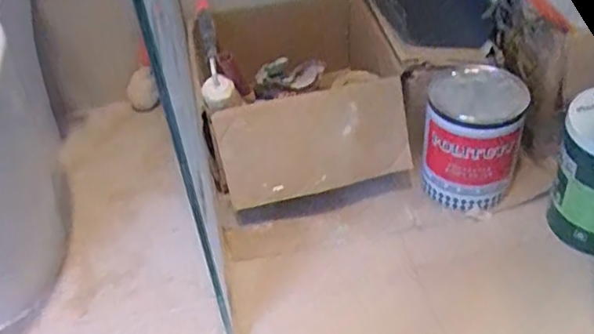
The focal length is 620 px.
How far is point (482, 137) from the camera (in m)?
1.014
